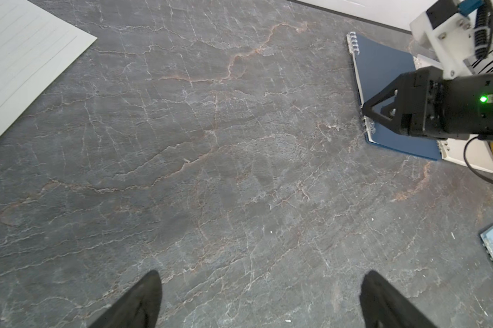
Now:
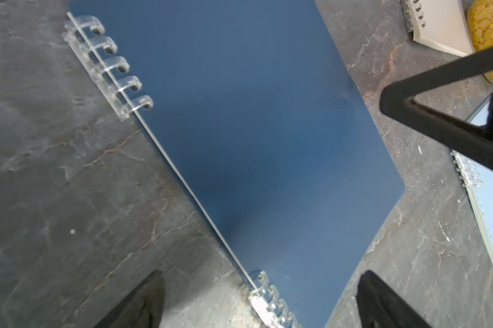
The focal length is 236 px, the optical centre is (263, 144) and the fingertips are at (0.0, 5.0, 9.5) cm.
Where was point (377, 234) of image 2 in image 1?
[419, 286]
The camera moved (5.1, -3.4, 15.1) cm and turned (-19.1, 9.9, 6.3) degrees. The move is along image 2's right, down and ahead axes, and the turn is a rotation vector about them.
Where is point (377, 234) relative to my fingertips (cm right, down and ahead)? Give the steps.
Match in image 1: (419, 286)
Lens distortion: small, but non-square pixels can throw off triangulation
Depth: about 18.9 cm
Right of the camera: about 9.2 cm
Down from the camera: about 6.7 cm
From the fingertips = (right, down, depth) - fingertips = (9.2, 6.7, 18.9) - (0.0, 5.0, 9.5) = (9.2, 1.7, 9.4) cm
Between the fingers? no
